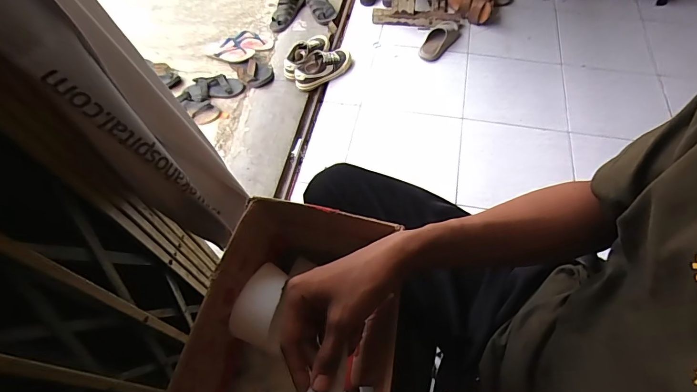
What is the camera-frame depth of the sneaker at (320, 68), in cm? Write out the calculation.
Edges: (294, 82), (350, 54)
Actual size parallel to the image plane ~ 25.1 cm
Size in pixels = sqrt((350 - 294)**2 + (82 - 54)**2) = 63 px
Focal length ~ 380 px
Depth = focal length * actual size / size in pixels = 380 * 25.1 / 63 = 151.4 cm
